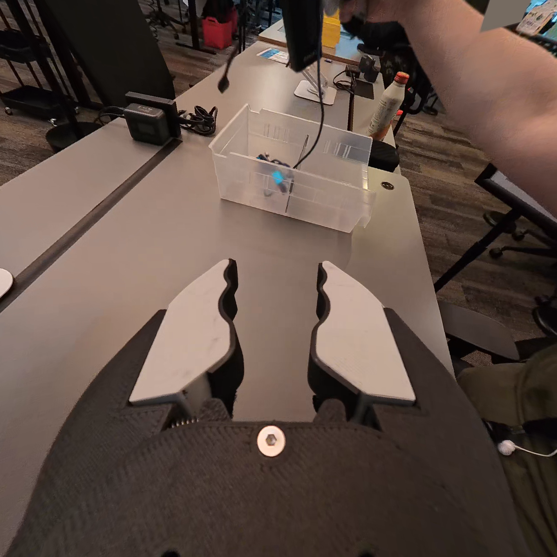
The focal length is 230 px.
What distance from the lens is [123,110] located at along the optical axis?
0.50 m

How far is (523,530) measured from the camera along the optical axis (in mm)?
274

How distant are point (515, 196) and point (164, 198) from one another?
0.84 m

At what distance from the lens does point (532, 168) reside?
28.3 centimetres

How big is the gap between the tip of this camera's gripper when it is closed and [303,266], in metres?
0.25

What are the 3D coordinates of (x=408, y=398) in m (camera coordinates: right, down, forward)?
(0.034, 0.031, 0.061)

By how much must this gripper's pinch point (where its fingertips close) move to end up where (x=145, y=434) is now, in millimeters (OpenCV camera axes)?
(-31, 46, -89)

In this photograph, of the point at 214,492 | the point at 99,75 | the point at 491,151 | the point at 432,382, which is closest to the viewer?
the point at 214,492

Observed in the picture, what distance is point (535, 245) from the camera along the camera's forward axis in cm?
177.1

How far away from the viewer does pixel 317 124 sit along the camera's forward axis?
1.633 feet

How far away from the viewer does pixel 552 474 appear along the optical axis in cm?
27.1

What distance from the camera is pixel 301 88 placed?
1.00 m

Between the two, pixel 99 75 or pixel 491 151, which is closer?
pixel 491 151

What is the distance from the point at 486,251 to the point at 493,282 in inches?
12.19

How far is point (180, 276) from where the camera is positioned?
0.34 metres

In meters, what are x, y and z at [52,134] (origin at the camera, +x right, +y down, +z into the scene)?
(-1.481, -0.944, 1.528)

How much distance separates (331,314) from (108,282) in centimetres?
34.3

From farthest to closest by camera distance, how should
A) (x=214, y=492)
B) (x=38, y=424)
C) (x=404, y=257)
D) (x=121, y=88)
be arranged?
(x=121, y=88)
(x=404, y=257)
(x=38, y=424)
(x=214, y=492)

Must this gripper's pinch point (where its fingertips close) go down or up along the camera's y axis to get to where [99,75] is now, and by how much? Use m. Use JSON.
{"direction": "up", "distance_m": 0.544}

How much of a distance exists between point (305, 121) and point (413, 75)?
71.54 inches

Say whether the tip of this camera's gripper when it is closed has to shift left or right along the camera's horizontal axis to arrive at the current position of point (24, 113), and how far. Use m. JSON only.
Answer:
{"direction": "left", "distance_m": 1.921}

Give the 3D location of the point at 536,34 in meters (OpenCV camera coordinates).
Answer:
(3.530, -3.343, 3.197)

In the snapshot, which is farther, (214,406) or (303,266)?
(303,266)

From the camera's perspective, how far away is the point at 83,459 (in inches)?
1.98

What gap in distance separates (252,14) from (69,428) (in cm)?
650.8

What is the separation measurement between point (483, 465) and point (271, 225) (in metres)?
0.42

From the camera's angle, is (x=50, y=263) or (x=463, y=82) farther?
(x=50, y=263)
